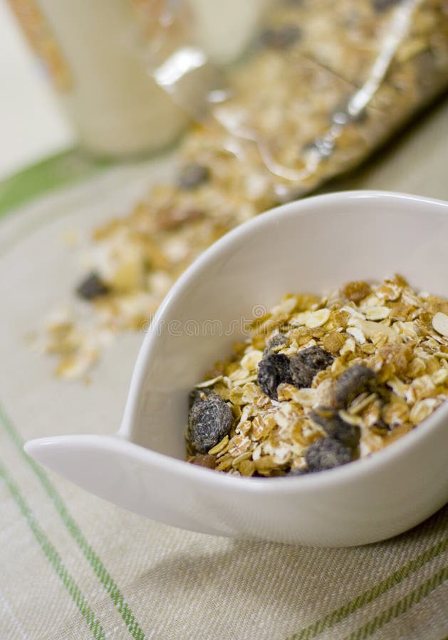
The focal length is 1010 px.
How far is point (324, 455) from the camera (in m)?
0.194
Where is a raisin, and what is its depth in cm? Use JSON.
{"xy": [208, 422], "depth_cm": 21.7}
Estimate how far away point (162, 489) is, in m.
0.196
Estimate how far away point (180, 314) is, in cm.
22.5
